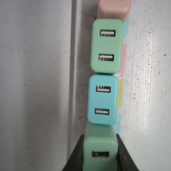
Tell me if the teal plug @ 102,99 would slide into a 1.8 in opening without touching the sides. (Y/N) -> Y
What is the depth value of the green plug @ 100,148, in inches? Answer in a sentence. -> The camera sees the green plug @ 100,148 at a depth of 3 in.
